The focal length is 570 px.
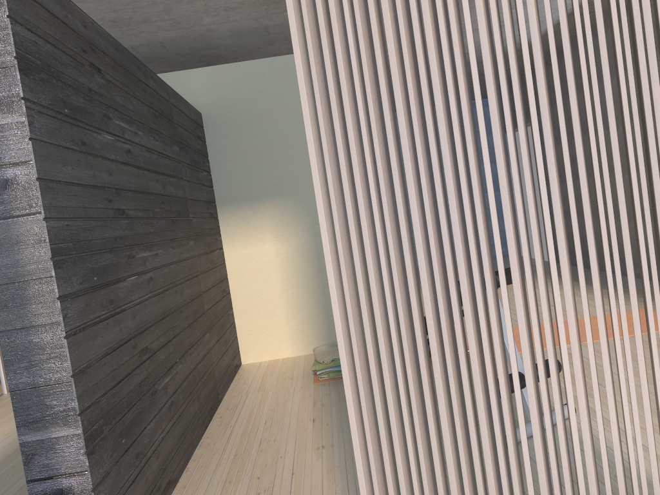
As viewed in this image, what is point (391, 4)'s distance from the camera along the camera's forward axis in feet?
4.22

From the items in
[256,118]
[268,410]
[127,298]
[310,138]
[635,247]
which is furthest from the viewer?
[635,247]

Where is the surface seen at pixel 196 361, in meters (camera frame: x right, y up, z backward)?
(-0.79, -0.67, -3.39)

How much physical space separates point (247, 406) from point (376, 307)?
8.67 ft

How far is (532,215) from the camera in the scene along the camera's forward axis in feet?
4.26

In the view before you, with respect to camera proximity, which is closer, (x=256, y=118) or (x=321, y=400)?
(x=321, y=400)

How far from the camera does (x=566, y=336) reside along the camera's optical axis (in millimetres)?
4208

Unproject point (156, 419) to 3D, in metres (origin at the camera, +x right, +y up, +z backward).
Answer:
(-0.77, -0.76, -2.54)

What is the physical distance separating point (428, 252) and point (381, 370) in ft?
0.98

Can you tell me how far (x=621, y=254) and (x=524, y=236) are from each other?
575cm

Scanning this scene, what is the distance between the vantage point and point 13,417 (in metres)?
4.27

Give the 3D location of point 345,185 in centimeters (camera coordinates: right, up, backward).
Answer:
(3, 14, -129)

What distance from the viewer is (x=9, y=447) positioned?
3.60 m

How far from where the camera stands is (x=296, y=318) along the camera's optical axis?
16.0 feet

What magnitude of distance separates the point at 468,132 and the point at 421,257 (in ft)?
0.99

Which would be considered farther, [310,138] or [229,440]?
[229,440]

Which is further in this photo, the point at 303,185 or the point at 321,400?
the point at 303,185

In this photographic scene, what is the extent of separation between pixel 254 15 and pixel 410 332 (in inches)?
149

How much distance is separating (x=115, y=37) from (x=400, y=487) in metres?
4.25

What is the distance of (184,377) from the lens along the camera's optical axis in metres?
3.08

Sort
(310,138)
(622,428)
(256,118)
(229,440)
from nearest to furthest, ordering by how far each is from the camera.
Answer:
(310,138) → (622,428) → (229,440) → (256,118)

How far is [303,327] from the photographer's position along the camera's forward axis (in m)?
4.87

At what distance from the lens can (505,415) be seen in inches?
52.1
